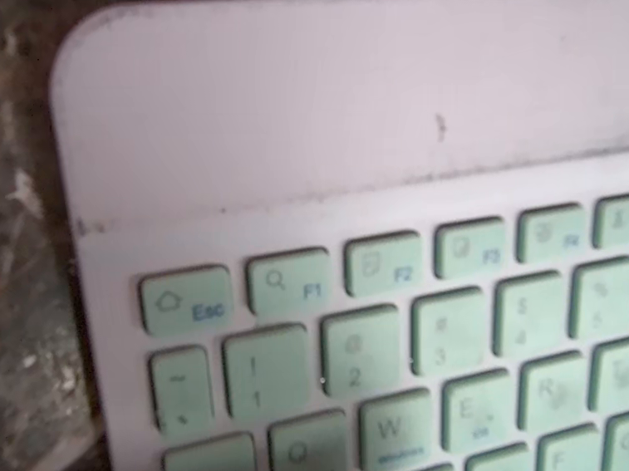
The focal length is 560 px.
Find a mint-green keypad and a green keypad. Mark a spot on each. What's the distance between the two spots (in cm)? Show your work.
Mint-green keypad: pixel (380, 261), depth ≈ 8.8 cm
Green keypad: pixel (446, 316), depth ≈ 9.4 cm
Gap in the image plane ≈ 1.5 cm
Depth gap = 9.4 - 8.8 = 0.6 cm
Straight-line distance = √(gap in the image plane² + depth gap²) = √(1.5² + 0.6²) = 1.6 cm
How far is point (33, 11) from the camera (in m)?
0.07
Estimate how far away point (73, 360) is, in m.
0.09
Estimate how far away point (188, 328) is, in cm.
8.0
